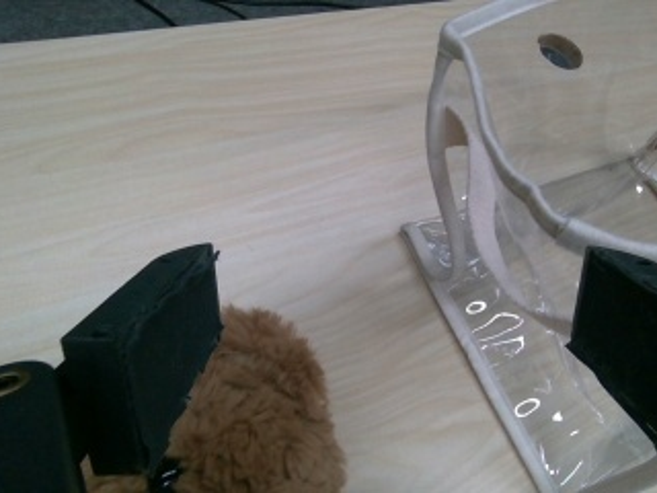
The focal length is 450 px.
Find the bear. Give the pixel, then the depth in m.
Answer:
(261, 422), 0.167 m

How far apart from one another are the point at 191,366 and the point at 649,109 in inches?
20.00

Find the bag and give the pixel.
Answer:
[497, 173]

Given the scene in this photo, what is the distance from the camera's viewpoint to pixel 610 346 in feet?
0.267

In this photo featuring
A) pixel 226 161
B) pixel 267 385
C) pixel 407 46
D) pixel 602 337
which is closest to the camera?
pixel 602 337

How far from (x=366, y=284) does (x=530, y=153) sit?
19.6 cm

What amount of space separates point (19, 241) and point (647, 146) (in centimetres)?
50.7

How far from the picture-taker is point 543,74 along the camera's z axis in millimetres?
416

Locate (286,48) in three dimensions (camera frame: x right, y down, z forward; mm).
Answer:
(-35, -166, 376)

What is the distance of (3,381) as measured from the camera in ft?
0.215

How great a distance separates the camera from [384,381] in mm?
274

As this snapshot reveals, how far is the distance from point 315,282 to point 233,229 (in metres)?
0.065

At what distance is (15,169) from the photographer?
0.294 metres

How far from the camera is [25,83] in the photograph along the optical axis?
322mm

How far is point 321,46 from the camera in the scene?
0.384m

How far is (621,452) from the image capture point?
0.904ft

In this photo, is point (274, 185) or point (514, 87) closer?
point (274, 185)

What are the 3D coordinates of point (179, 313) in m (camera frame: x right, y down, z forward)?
(-0.026, 0.012, 0.080)

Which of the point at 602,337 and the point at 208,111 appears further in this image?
the point at 208,111
